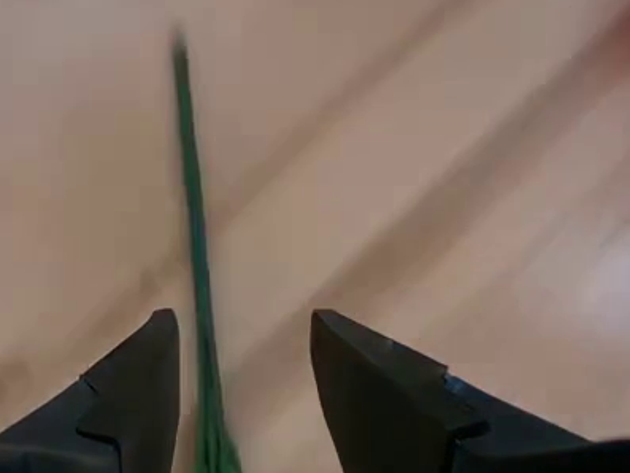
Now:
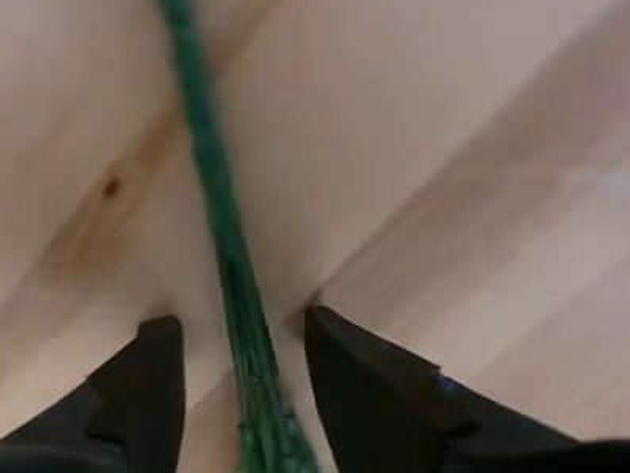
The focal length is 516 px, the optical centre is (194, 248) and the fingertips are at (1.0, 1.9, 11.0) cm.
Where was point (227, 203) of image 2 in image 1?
[205, 292]
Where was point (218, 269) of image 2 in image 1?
[196, 326]
